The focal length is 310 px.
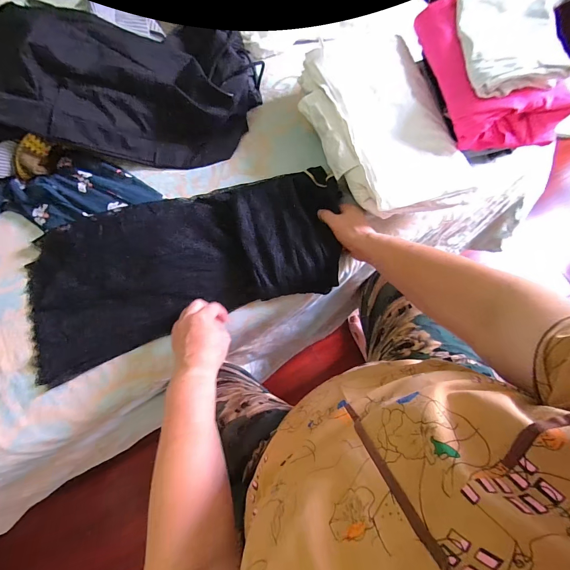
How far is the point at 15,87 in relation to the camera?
522 mm

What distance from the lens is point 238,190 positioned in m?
0.57

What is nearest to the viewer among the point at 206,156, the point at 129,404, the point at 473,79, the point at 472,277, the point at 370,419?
the point at 370,419

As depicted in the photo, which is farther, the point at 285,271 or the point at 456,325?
the point at 285,271

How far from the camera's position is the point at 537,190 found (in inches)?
29.89

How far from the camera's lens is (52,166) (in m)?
0.60

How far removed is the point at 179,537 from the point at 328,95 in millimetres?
650

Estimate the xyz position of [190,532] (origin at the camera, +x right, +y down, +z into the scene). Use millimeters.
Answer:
(-99, 260, 326)

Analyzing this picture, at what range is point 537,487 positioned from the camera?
6.79 inches

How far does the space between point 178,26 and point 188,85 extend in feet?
0.61

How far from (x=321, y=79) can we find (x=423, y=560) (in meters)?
0.64

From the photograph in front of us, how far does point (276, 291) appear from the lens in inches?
20.31

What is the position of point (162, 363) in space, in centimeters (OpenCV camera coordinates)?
(-21.3, 13.5, 53.7)

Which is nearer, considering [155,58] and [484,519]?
[484,519]

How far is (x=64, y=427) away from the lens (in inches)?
19.66

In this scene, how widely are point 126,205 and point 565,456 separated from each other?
63.3 centimetres

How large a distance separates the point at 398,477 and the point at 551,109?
60.3 centimetres

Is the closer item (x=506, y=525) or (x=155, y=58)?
(x=506, y=525)

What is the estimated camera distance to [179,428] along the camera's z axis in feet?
1.26

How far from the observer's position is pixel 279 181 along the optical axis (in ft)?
1.91

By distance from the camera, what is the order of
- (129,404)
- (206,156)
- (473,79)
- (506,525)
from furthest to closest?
1. (206,156)
2. (129,404)
3. (473,79)
4. (506,525)

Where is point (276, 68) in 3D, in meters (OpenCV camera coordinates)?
(-0.018, -0.488, 0.700)

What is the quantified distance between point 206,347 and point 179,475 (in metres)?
0.15
